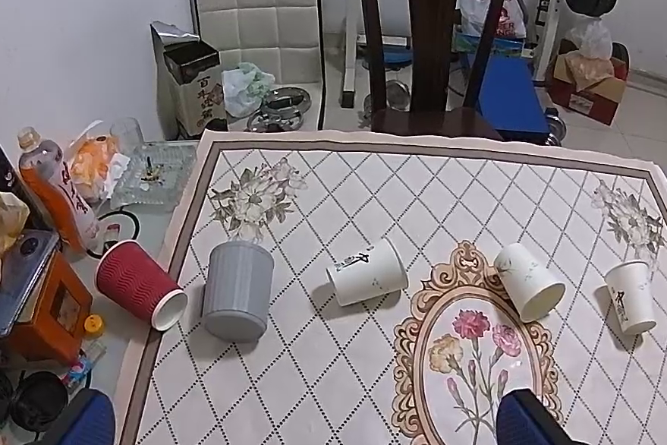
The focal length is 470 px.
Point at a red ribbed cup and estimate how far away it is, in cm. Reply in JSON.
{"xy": [136, 284], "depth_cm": 56.1}
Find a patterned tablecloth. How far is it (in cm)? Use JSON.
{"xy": [300, 424], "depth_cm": 50.9}
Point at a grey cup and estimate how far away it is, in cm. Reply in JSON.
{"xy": [237, 291], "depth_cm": 54.2}
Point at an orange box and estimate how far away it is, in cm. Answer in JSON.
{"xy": [49, 310], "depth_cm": 52.1}
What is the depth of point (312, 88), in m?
1.433
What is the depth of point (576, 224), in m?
0.656
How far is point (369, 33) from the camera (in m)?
1.206
